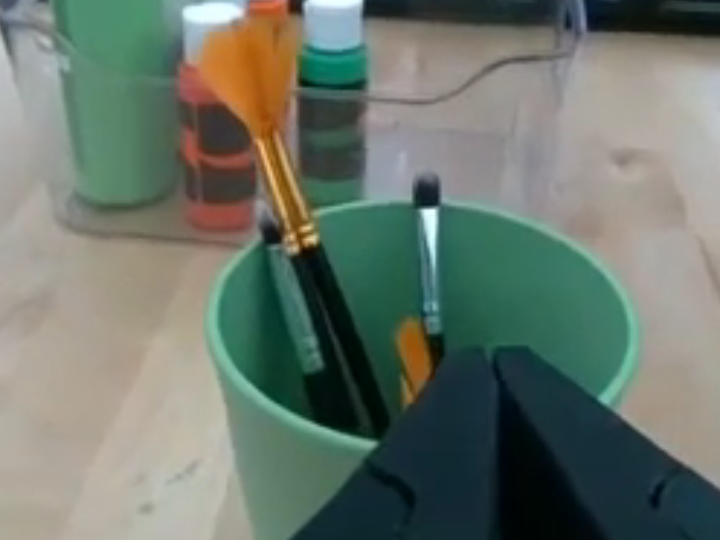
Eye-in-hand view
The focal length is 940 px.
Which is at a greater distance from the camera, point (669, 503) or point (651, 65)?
Point (651, 65).

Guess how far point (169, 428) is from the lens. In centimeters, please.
34.3 cm.

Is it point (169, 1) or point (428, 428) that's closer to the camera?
Point (428, 428).

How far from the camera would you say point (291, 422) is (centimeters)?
16.5 cm.

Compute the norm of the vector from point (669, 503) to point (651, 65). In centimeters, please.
62.4 cm.

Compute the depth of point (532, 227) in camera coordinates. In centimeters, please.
21.6 cm.

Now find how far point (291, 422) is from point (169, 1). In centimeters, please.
31.6 cm.

